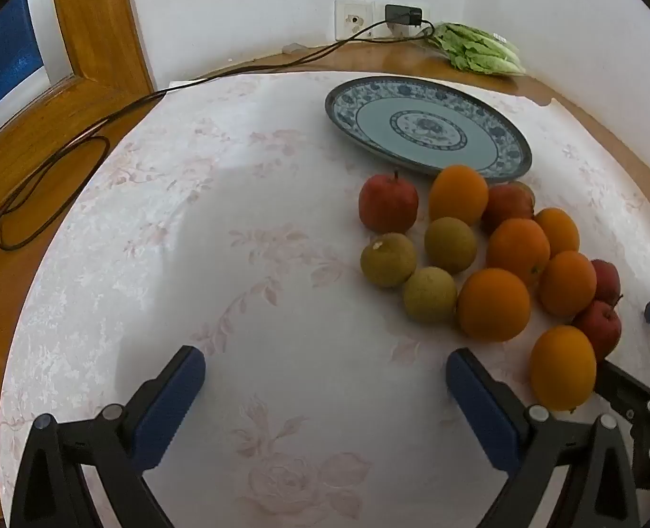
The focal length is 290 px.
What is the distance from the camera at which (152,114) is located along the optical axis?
265 mm

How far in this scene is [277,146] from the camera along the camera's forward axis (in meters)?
0.201

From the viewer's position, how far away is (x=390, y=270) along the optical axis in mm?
120

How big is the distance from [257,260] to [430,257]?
0.084 metres

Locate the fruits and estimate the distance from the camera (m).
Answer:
(494, 303), 0.100 m

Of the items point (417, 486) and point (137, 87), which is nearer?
point (417, 486)

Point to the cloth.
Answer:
(266, 228)

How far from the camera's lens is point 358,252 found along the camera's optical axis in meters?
0.145

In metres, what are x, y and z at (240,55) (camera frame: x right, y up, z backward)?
(-0.134, 0.332, -0.363)

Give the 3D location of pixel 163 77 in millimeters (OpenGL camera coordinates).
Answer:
(-236, 274, -313)

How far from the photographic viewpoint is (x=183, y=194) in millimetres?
172

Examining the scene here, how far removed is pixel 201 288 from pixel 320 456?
9.3cm

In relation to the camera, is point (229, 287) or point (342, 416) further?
point (229, 287)

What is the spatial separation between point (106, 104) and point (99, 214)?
0.824 feet

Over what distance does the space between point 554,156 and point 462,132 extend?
118mm

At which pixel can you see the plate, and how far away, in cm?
[427, 126], 21.8 cm

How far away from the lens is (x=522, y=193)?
0.429 ft

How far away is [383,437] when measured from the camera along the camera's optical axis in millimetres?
96

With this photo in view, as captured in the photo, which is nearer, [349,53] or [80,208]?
[80,208]

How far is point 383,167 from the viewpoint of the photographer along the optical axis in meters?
0.186
